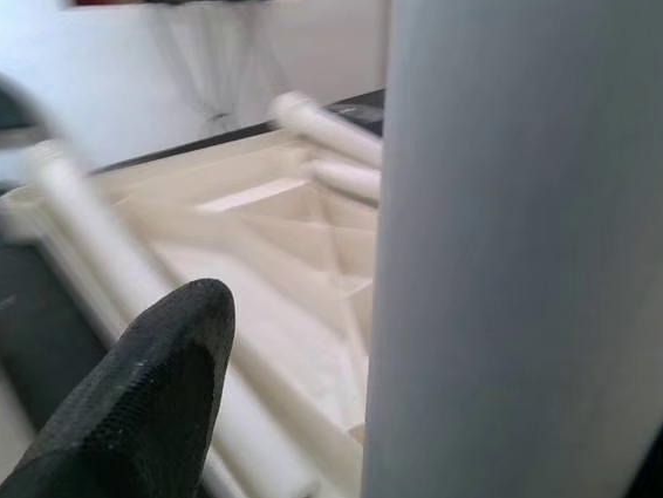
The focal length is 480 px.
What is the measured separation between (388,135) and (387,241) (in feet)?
0.04

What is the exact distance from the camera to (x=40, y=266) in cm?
35.6

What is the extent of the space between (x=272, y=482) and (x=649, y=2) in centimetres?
17.4

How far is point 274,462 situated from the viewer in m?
0.18

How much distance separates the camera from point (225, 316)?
88 mm

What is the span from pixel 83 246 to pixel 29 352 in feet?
0.23

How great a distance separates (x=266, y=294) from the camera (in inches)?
11.76

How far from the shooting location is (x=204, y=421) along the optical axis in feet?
0.25

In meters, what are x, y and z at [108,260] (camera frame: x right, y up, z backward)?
(-0.126, -0.007, -0.269)

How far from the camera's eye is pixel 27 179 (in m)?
0.37

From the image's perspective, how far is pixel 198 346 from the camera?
76 mm

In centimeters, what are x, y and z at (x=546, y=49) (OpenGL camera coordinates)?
(1.9, 1.7, -4.1)

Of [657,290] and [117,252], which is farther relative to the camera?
[117,252]

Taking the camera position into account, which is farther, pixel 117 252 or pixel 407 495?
pixel 117 252

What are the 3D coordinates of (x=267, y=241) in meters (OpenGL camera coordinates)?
(-0.044, 0.005, -0.330)

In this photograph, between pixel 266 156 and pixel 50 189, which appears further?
pixel 266 156

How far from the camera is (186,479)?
69 mm

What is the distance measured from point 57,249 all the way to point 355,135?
0.27 m

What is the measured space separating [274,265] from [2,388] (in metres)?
0.17

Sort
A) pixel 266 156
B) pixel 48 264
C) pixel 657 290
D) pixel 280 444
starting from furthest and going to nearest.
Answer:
pixel 266 156 → pixel 48 264 → pixel 280 444 → pixel 657 290

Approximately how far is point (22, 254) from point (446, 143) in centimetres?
40.6

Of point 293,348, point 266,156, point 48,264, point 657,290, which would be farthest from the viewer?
point 266,156

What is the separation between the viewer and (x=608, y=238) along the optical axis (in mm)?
46
